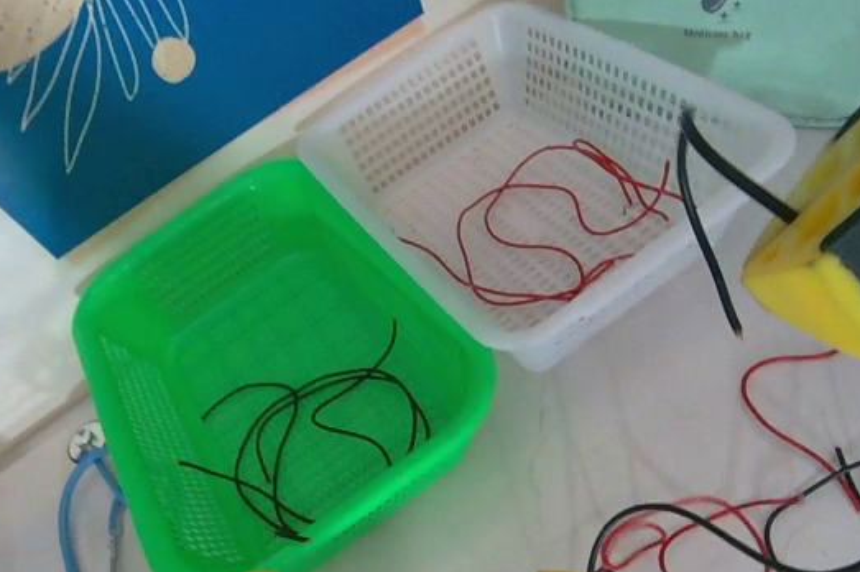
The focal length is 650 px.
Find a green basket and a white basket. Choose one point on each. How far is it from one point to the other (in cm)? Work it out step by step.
Green basket: pixel (198, 278), depth ≈ 64.3 cm
White basket: pixel (428, 120), depth ≈ 65.4 cm
Gap in the image plane ≈ 28.1 cm
Depth gap = 65.4 − 64.3 = 1.1 cm
Total distance = √(gap in the image plane² + depth gap²) = √(28.1² + 1.1²) = 28.1 cm
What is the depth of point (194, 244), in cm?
62.2
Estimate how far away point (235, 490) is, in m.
0.533
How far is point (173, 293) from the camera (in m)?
0.638
